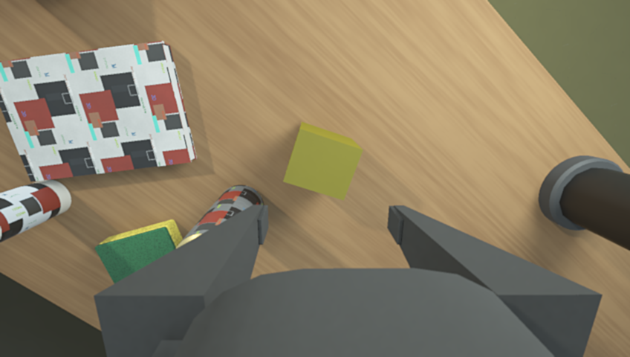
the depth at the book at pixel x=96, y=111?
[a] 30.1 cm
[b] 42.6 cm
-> a
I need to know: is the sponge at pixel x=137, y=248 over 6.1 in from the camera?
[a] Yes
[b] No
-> a
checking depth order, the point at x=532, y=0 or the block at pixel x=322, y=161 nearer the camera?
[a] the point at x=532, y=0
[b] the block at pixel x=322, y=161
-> b
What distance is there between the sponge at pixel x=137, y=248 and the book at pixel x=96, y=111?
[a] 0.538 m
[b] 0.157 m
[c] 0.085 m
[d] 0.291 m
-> b
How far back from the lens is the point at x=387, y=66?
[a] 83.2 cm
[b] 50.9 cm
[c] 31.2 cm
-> c
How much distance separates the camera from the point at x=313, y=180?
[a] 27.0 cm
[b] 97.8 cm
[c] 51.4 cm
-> a
